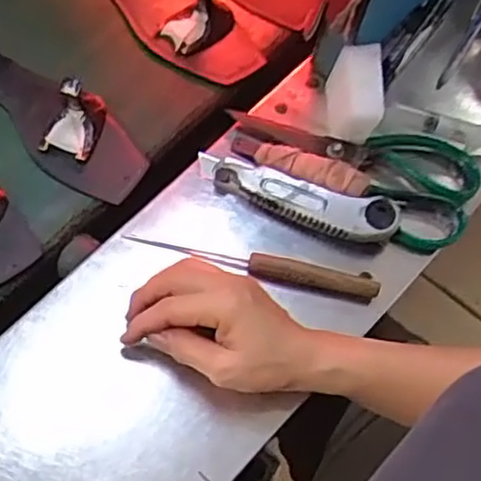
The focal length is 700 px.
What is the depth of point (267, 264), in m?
0.528
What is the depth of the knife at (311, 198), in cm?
55.3
